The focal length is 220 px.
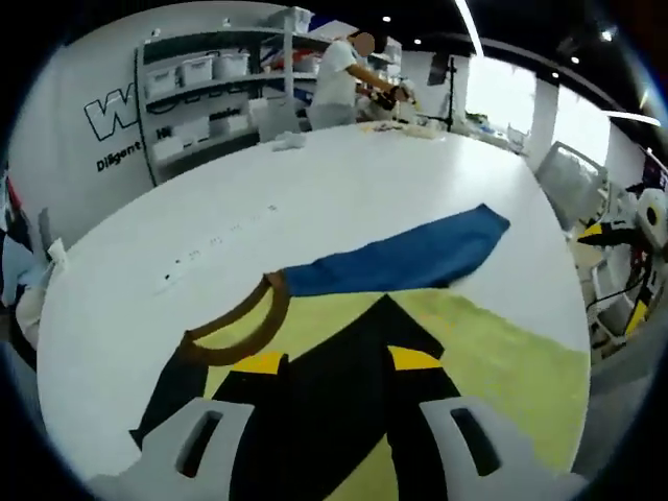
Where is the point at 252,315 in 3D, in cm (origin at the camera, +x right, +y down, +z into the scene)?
(-9.1, 6.9, 21.4)

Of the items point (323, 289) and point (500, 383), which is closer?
point (500, 383)

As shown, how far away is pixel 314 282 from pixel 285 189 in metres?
0.286

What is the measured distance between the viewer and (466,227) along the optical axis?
34.8 centimetres

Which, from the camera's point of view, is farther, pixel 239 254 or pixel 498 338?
pixel 239 254

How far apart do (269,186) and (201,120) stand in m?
1.937

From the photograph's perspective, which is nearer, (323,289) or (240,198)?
(323,289)

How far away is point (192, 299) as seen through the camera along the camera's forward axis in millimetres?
230

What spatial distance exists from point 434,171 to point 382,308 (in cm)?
51.5

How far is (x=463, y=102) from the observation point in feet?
11.649

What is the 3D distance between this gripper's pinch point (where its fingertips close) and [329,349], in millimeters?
75

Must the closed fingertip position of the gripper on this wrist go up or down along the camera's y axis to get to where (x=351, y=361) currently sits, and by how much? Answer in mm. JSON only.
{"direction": "down", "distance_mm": 48}

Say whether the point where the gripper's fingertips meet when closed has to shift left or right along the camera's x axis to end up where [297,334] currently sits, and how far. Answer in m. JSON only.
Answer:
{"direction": "left", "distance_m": 0.036}

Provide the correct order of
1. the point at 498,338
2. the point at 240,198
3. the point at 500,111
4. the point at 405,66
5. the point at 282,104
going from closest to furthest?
the point at 498,338 → the point at 240,198 → the point at 282,104 → the point at 500,111 → the point at 405,66

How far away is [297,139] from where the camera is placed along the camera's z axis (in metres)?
0.786

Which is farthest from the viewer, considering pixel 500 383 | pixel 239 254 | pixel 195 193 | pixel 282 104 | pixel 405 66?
pixel 405 66

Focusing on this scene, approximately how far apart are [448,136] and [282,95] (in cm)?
225.4

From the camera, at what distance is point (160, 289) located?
237 millimetres

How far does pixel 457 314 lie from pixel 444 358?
2.26 inches

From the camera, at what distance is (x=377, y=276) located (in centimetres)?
25.7

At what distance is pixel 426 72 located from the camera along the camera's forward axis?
134.01 inches

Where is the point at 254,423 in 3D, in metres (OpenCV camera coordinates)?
(-0.027, 0.056, 0.051)

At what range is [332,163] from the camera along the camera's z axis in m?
0.606

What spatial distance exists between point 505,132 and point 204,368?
18.275 feet

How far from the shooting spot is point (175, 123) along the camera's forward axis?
1.566m

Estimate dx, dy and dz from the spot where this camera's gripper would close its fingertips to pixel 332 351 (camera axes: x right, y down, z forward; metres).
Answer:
(-0.003, 0.041, 0.061)

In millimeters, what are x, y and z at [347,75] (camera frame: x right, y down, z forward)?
(58, -1133, 1116)
